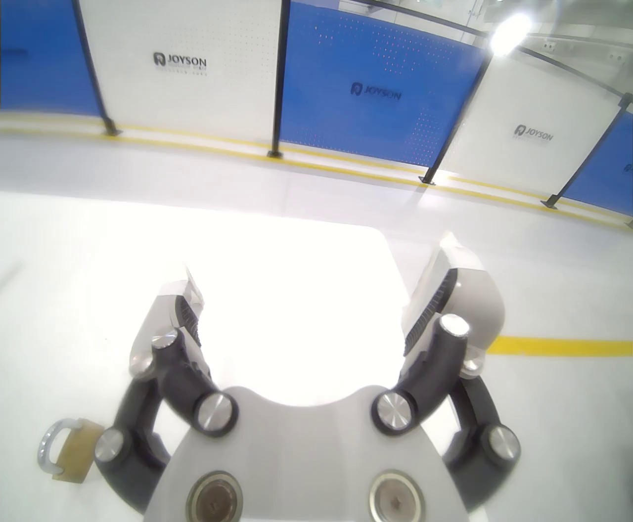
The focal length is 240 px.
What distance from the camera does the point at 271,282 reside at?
348mm

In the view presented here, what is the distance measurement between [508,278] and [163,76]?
2729 mm

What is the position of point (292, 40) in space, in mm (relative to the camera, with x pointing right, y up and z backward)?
(-128, 1412, -1521)

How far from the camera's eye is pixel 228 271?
1.152 ft

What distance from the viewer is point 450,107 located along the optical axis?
5.762 ft

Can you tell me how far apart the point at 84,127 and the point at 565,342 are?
3.651 metres

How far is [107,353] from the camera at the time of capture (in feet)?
0.810

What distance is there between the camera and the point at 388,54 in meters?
1.555

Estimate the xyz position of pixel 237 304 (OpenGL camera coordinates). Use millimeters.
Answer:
(-99, -70, -314)

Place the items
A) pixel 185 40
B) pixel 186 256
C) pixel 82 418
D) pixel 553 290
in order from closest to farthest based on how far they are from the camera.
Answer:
pixel 82 418 < pixel 186 256 < pixel 553 290 < pixel 185 40

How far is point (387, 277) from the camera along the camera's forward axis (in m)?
0.389

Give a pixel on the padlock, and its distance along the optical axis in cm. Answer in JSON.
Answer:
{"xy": [75, 456], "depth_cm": 16.3}

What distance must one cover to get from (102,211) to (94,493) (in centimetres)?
40.4

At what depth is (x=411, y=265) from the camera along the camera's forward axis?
1359mm

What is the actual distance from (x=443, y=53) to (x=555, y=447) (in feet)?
7.294

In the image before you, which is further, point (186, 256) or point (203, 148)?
point (203, 148)

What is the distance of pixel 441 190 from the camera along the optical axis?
2055 millimetres

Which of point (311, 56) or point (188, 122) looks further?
point (188, 122)
